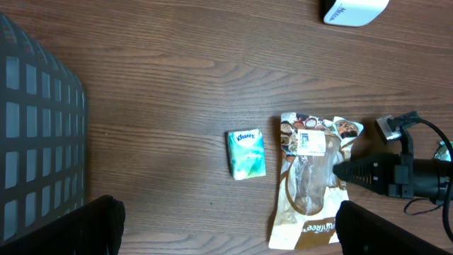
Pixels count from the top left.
> Please estimate the fingertips' distance from the white printed label at <312, 137>. (Unit: cm) Roughly is fine.
32 cm
> The teal packet at <245, 141>, left or right of the fingertips, and how much (cm)? Roughly is fine.
Right by 3 cm
